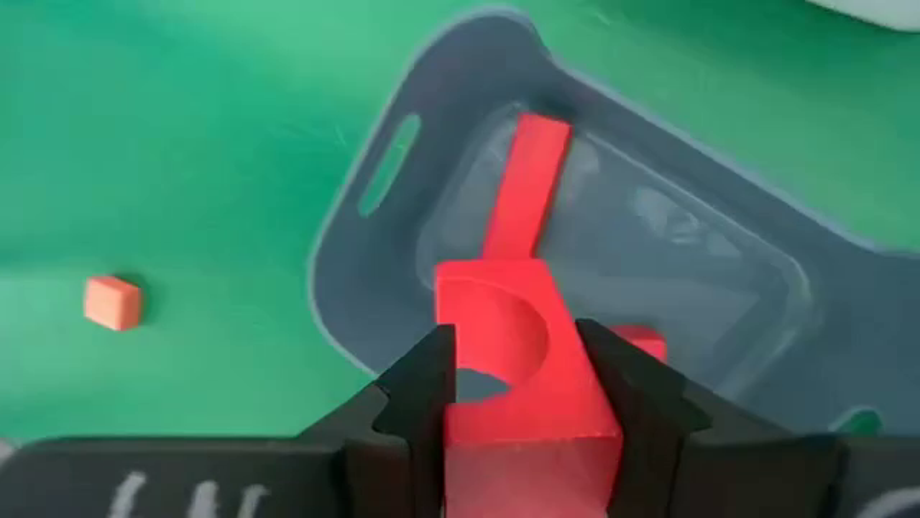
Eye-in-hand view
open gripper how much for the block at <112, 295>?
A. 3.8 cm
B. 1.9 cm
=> A
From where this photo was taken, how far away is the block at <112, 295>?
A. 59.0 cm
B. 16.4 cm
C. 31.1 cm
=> C
